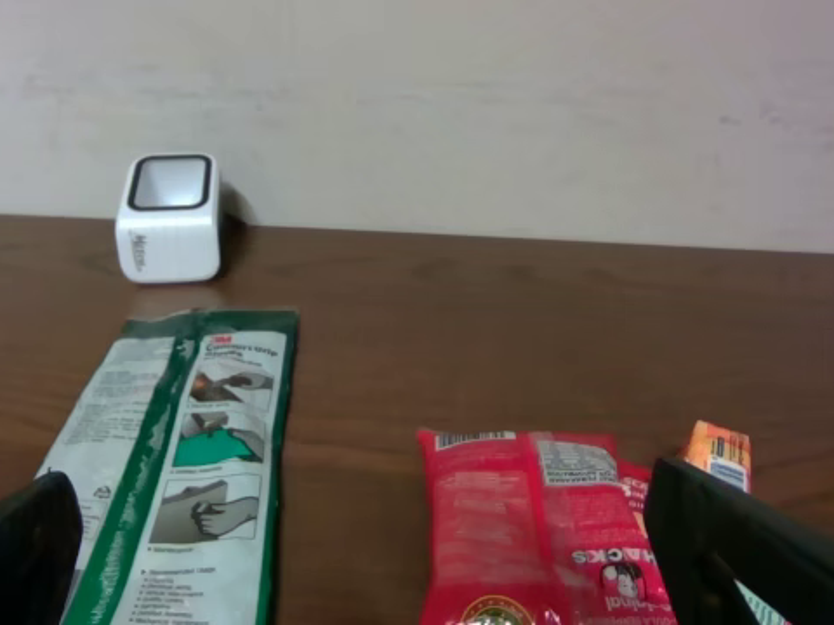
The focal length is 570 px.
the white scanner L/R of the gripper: Left.
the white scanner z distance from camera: 0.476 m.
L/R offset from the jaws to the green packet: Left by 0.104 m.
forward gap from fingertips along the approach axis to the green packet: 0.187 m.
